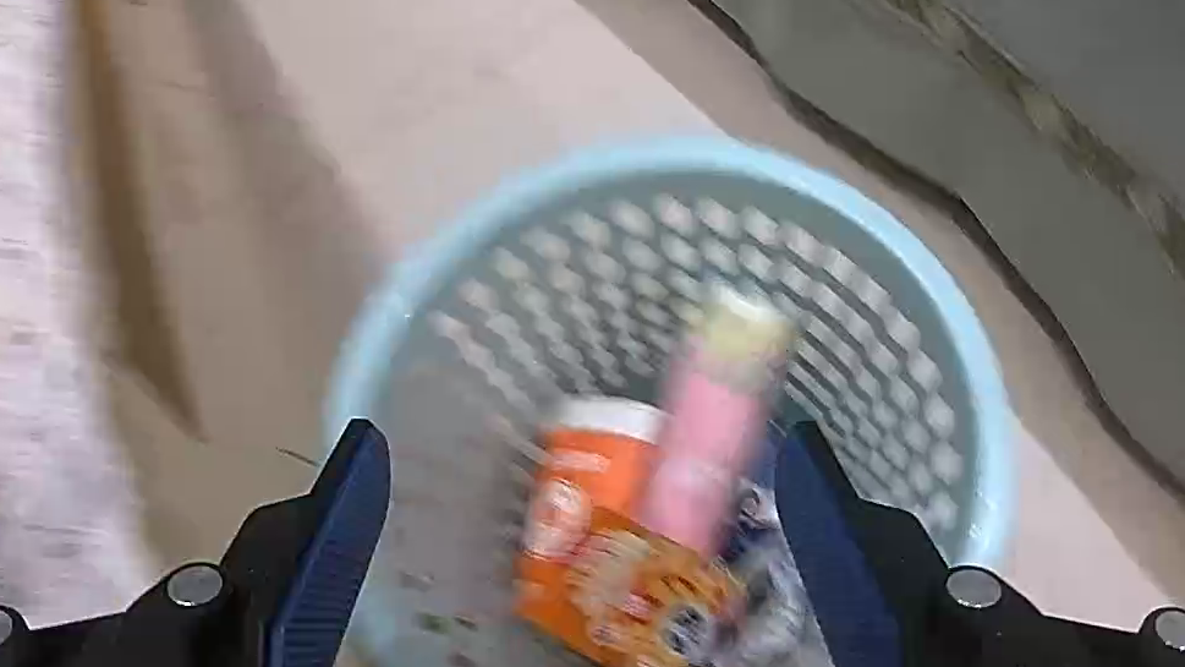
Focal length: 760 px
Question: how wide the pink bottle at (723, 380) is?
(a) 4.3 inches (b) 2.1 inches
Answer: b

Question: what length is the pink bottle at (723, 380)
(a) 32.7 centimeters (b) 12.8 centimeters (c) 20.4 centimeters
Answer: b

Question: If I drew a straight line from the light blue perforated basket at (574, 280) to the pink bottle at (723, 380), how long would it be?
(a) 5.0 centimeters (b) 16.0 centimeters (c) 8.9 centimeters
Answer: c

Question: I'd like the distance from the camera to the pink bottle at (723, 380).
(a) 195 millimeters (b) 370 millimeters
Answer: b

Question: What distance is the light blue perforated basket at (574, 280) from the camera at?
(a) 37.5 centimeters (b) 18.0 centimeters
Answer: a

